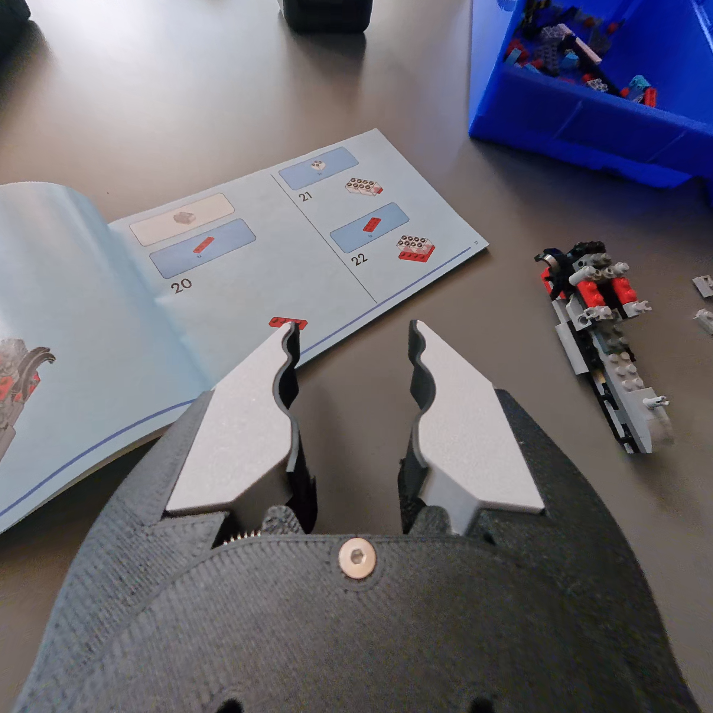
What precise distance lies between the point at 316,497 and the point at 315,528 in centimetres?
1.3

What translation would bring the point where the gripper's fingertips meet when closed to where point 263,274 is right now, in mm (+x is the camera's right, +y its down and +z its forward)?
(-53, -31, 19)

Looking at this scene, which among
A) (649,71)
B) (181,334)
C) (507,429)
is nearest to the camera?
(507,429)

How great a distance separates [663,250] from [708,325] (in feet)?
0.218

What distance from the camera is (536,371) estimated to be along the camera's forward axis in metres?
0.180

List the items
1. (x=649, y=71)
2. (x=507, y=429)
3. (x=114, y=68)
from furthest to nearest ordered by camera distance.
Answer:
(x=649, y=71) > (x=114, y=68) > (x=507, y=429)

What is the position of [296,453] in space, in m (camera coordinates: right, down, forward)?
(-0.015, 0.024, 0.074)

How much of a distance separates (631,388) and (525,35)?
37.4cm

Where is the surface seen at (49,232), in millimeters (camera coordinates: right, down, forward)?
(-129, -52, 126)

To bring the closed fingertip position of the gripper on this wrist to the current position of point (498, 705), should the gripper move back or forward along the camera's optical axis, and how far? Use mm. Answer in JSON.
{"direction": "back", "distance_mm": 115}

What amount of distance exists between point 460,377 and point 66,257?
16.4 cm

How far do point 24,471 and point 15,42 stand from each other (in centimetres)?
28.7

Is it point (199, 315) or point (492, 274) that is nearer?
point (199, 315)

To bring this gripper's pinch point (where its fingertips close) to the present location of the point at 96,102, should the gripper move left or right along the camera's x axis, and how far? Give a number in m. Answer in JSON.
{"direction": "left", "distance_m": 0.169}

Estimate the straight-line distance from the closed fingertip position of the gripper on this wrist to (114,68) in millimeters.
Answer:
254

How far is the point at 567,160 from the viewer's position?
0.246m

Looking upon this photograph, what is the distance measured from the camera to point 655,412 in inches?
6.29

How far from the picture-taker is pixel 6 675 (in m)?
0.103

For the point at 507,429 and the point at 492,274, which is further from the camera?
the point at 492,274

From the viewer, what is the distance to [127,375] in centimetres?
11.6

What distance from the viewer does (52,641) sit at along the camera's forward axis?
0.147ft

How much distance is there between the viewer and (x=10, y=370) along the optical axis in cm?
11.3

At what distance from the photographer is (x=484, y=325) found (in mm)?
185

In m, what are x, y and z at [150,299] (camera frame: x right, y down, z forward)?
(-0.101, -0.028, 0.148)

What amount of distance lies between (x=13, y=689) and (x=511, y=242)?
32.0 centimetres

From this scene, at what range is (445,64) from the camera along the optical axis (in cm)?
27.3

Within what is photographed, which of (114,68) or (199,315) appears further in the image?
(114,68)
